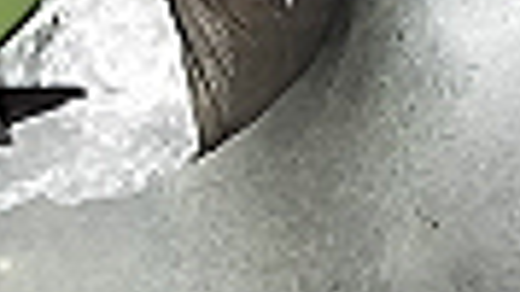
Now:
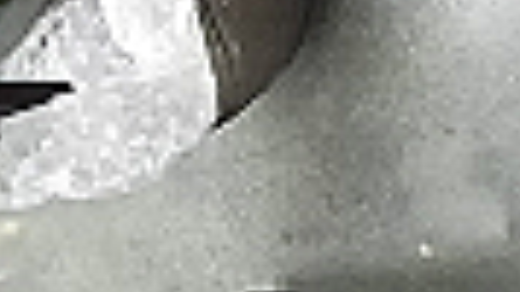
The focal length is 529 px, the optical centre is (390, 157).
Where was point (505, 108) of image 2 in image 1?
[494, 205]
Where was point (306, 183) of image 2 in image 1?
[281, 263]
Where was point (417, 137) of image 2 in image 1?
[400, 225]
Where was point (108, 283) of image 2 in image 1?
out of view
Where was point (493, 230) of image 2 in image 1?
out of view
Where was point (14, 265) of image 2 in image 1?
out of view
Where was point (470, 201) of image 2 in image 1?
out of view
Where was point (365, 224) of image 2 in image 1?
out of view
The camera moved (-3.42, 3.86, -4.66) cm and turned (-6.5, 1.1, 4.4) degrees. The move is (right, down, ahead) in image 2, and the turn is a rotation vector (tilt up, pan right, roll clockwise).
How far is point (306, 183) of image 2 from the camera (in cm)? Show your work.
Match in image 1: (281, 263)
Lens distortion: small
Without the rotation = (281, 263) rotated by (6.5, -1.1, -4.4) degrees = (278, 210)
Parallax in x = 278 - 306 = -28 px
Pixels from centre = 278 - 390 = -112 px
Depth = (focal length · move right - pixels from centre · move ahead) / parallax = (529 · (-3.42) - (-112) · (-4.66)) / (-28) = (-1809.18 - 521.92) / (-28) = -2331.1 / (-28) = 83.3 cm
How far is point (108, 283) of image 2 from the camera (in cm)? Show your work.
Match in image 1: out of view, so can't triangulate
Estimated depth ≈ 124.5 cm
